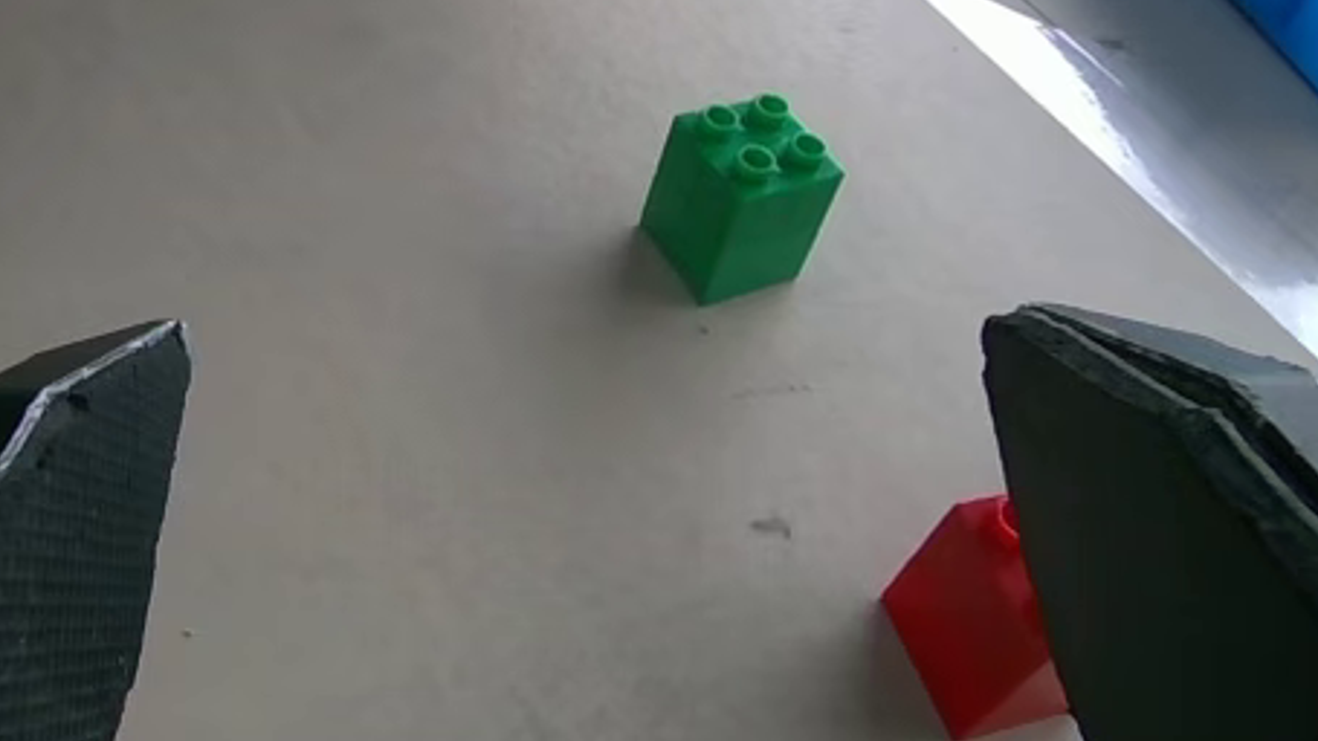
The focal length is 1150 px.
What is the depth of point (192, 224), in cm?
27.2
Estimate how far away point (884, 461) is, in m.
0.249
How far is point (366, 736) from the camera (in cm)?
19.3
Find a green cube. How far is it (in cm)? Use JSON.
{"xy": [745, 183], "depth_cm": 26.0}
